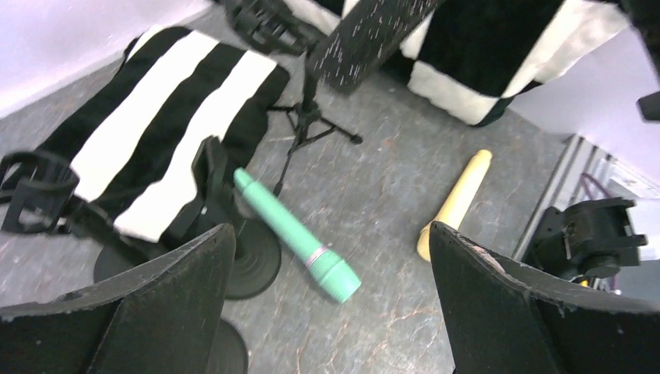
Compared with the jaws, the black clip at 37,188 is off to the left.
The lateral shift required before the jaws line up with the mint green microphone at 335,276 is 3 mm to the right.
